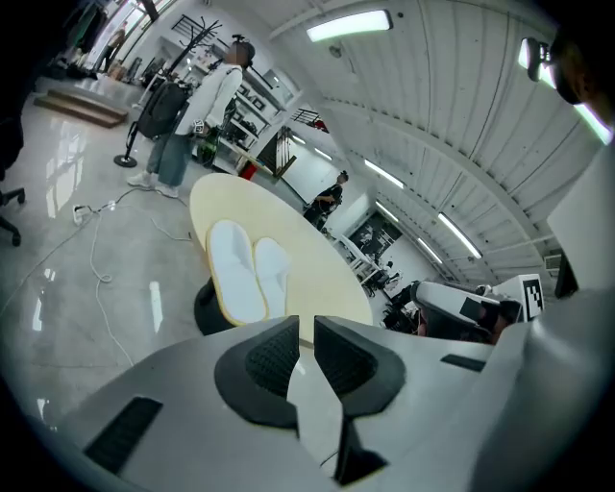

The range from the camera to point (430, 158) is 187 centimeters.
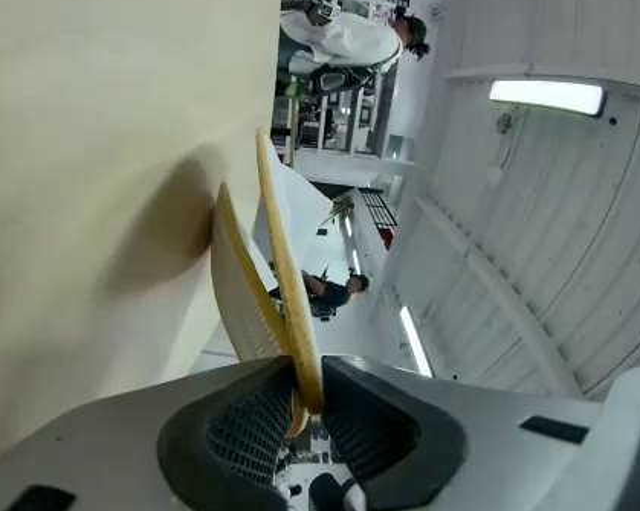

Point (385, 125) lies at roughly 272 centimeters from the camera.
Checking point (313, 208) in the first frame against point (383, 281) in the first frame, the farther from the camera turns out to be point (383, 281) in the first frame.
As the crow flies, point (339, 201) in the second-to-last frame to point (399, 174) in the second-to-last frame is 204 centimeters.
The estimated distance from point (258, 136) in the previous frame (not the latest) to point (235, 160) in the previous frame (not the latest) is 90 centimeters.
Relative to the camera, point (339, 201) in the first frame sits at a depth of 280 centimeters.
